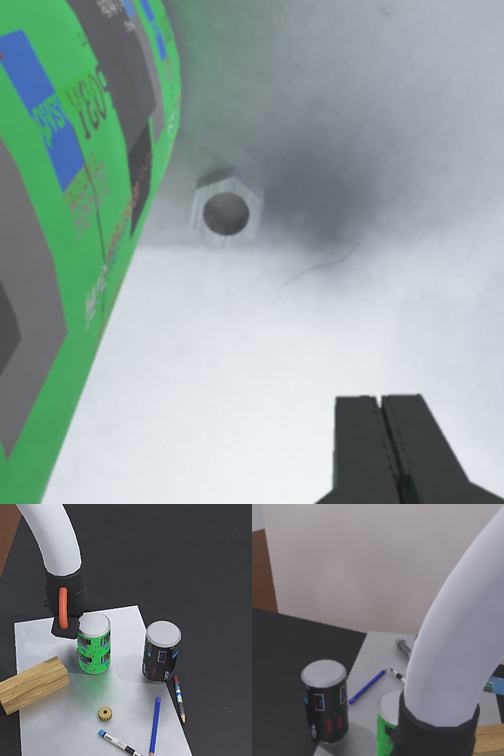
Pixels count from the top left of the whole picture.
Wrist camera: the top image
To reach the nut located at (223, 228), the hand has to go left.
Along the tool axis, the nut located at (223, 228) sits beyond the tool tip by 30 mm.
